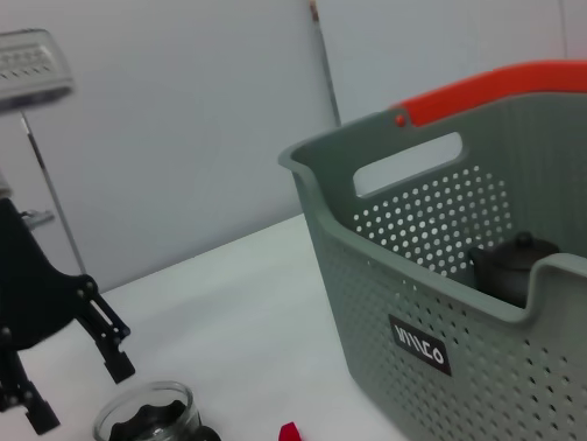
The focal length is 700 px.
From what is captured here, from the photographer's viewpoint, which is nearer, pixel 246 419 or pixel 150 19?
pixel 246 419

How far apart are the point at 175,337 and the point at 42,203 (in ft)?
0.831

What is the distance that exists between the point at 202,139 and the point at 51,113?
185 mm

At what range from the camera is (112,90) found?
83.7 cm

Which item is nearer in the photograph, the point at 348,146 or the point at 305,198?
the point at 305,198

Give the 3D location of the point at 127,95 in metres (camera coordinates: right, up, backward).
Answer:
(-0.200, 0.151, -0.846)

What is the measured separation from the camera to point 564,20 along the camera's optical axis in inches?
23.17

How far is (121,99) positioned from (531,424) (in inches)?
25.15

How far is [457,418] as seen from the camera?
0.411m

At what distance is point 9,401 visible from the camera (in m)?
0.460

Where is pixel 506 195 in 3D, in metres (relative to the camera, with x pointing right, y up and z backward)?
(0.189, 0.022, -0.634)

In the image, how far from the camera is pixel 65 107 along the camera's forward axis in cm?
82.0

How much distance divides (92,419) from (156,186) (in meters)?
0.344

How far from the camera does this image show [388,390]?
1.619 ft

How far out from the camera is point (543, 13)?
60.5cm

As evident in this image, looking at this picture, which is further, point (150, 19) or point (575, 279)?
point (150, 19)

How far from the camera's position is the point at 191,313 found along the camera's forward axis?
759mm
